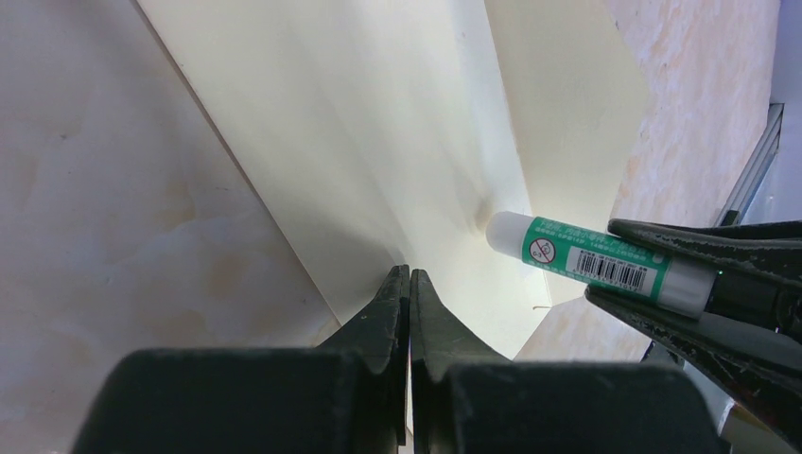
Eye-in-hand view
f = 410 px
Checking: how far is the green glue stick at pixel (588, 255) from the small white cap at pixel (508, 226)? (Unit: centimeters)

about 3.3cm

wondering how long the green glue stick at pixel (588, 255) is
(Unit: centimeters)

about 7.7cm

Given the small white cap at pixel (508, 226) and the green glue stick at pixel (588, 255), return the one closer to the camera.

the green glue stick

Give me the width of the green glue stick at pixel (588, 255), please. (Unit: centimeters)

about 1.8cm

